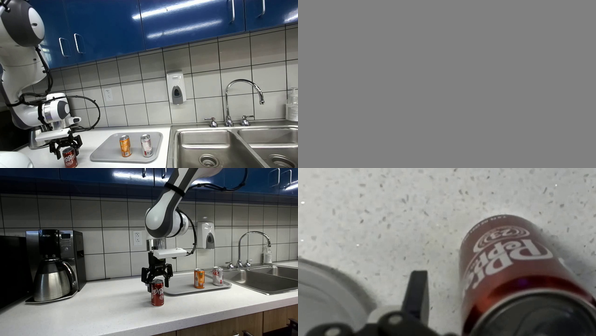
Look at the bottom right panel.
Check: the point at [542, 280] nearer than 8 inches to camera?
yes
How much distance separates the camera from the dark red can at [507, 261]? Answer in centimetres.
roughly 14.8 centimetres
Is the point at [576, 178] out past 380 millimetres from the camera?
no
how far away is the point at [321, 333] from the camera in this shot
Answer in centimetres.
roughly 10.8 centimetres
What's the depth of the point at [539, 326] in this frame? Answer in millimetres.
roughly 128 millimetres
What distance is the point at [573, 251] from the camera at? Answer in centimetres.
roughly 22.7 centimetres
